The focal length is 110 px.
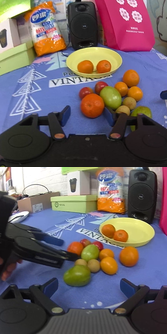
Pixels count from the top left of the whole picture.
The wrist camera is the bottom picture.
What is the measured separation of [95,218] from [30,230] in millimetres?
320

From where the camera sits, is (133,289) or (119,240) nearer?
(133,289)

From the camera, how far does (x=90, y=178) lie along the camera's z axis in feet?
1.85

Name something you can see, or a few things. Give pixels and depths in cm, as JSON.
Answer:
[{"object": "green fruit", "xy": [76, 275], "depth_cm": 17.0}]

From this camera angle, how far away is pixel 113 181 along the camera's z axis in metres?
0.44

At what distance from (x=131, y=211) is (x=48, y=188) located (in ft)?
2.50

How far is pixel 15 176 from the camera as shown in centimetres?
103.7

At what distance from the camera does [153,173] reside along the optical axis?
0.27 meters

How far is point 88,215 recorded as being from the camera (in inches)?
19.68

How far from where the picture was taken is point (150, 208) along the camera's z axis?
0.35 metres

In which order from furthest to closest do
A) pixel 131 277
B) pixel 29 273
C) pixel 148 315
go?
pixel 29 273
pixel 131 277
pixel 148 315

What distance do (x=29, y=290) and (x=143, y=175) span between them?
49.8 cm

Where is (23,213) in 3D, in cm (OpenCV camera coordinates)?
(-43.8, -27.0, 66.0)

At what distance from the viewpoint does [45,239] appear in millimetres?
237

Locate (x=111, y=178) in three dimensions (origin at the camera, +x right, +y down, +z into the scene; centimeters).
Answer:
(13.7, -35.8, 43.5)

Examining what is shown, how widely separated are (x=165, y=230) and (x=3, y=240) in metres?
0.42

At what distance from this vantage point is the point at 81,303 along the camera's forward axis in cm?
15.1

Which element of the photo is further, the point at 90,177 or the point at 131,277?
the point at 90,177
